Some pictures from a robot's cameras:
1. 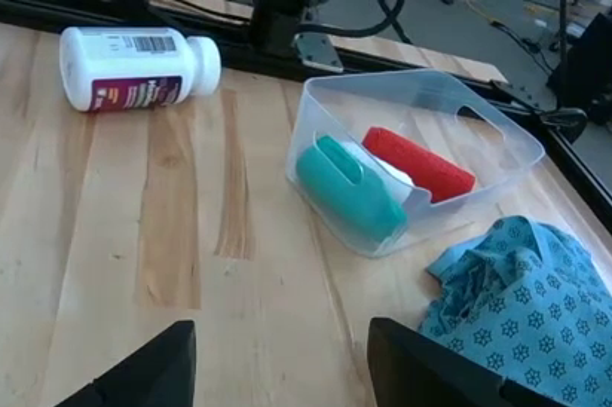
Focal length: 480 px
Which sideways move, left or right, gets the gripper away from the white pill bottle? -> Right.
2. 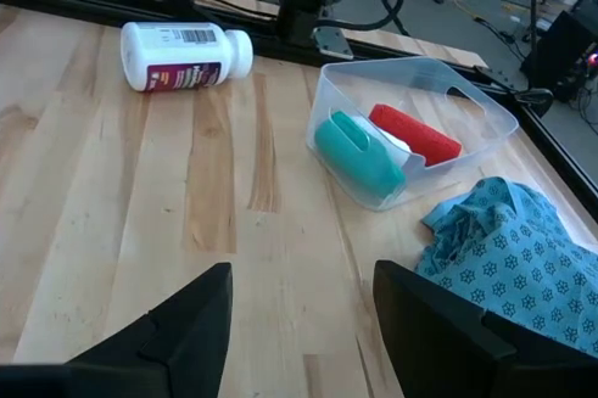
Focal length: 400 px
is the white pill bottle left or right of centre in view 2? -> Left.
